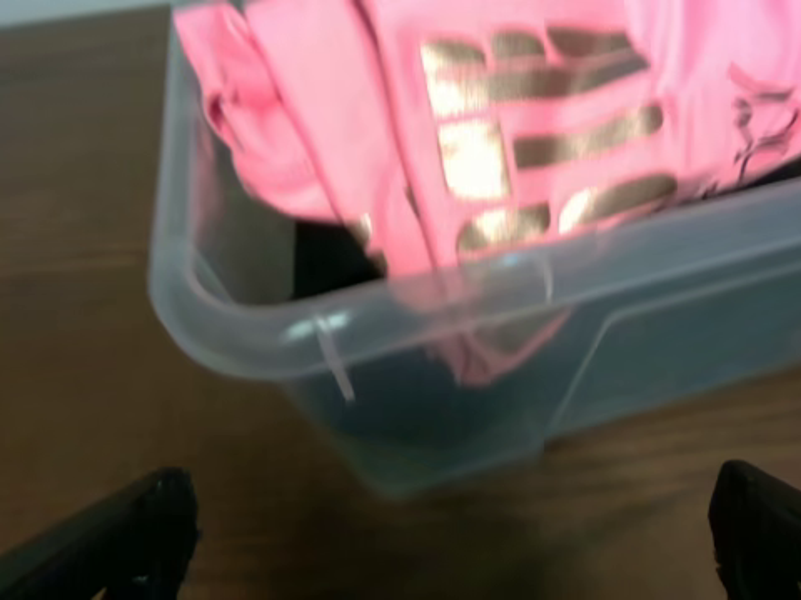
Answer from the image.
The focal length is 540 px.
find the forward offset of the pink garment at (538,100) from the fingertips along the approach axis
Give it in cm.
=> 7.4
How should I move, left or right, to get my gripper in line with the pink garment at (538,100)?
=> right
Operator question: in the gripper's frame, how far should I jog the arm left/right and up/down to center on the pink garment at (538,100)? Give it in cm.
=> right: 2.5; up: 5.8
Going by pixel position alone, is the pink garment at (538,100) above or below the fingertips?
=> above
